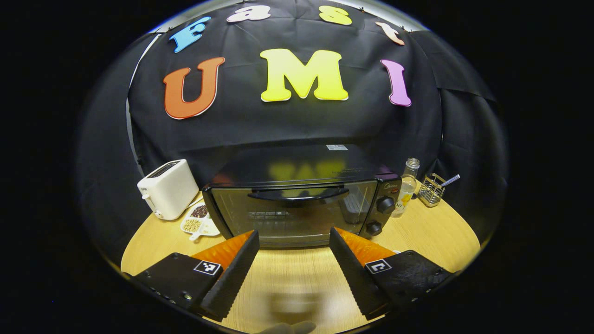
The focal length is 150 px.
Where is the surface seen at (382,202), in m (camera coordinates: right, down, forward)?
(0.138, 0.058, 0.203)

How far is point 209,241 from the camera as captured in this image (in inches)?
10.76

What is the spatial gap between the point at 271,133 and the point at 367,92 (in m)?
0.432

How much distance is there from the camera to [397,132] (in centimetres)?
53.5

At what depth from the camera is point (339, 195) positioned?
185mm

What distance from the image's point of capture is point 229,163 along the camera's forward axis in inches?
11.04

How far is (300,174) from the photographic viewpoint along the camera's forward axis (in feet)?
0.719

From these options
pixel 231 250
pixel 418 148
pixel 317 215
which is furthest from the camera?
pixel 418 148

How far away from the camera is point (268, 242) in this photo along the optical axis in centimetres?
25.1

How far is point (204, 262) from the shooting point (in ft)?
0.214

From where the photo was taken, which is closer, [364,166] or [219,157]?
[364,166]

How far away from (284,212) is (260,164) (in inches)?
4.20

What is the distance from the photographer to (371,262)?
0.219 feet

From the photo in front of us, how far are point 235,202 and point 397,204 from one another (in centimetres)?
36.3

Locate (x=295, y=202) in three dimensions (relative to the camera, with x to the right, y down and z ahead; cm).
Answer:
(0.0, 4.6, 18.1)

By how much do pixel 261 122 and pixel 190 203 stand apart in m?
0.411

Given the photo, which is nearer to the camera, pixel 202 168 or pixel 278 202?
pixel 278 202

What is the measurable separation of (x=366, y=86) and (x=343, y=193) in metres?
0.550

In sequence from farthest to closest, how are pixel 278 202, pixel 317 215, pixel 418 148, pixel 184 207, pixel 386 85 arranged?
pixel 418 148
pixel 386 85
pixel 184 207
pixel 317 215
pixel 278 202

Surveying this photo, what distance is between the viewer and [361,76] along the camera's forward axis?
17.59 inches

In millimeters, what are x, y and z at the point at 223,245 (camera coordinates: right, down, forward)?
(-62, 73, 102)

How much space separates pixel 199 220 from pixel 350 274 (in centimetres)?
39.3

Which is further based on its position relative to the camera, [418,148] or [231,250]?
[418,148]
